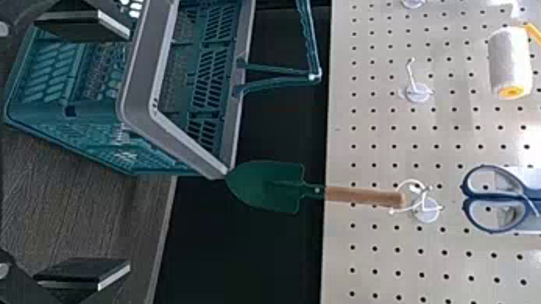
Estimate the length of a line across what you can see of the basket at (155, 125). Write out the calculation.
Actual size ≈ 33.1 cm
Edges: (13, 69), (320, 72)
Size in pixels = sqrt((320 - 13)^2 + (72 - 69)^2) = 307 px
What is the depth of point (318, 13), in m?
0.627
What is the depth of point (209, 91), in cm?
49.8
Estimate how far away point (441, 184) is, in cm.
46.3
